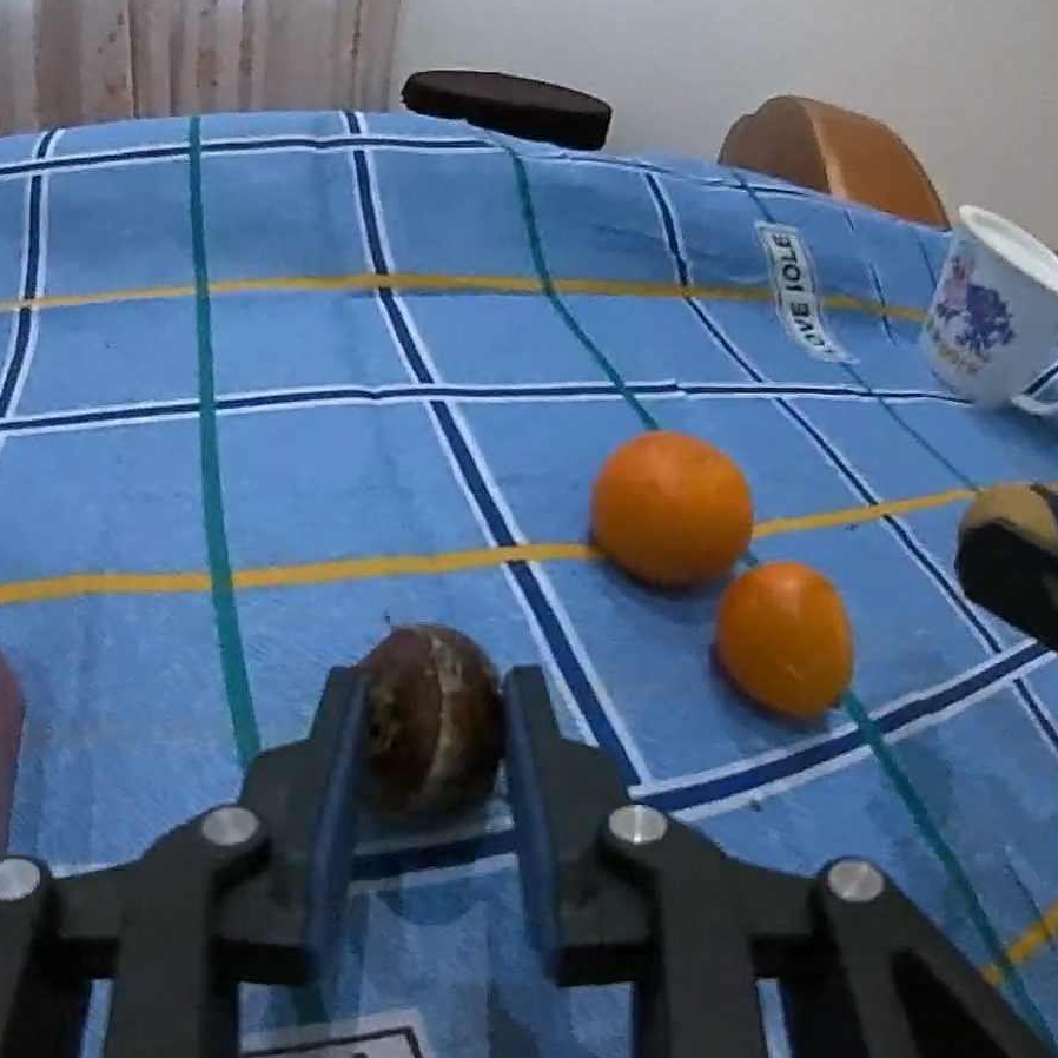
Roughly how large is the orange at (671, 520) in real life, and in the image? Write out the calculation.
True span ≈ 4.3 cm
Opposite edges: (671, 432), (671, 586)
Span in the image = 586 − 432 = 154 px
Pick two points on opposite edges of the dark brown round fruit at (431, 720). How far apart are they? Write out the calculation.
True span ≈ 3.5 cm
Opposite edges: (427, 624), (436, 815)
Span in the image = √((436 − 427)² + (815 − 624)²) = 191 px
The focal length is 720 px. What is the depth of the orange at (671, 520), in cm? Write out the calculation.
Depth = focal length × true span ÷ span in the image = 720 × 4.3 ÷ 154 = 20.1 cm
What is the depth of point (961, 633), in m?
0.192
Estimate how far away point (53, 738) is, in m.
0.139
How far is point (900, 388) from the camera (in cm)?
32.5
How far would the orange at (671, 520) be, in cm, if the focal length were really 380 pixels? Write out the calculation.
Depth = focal length × true span ÷ span in the image = 380 × 4.3 ÷ 154 = 10.6 cm
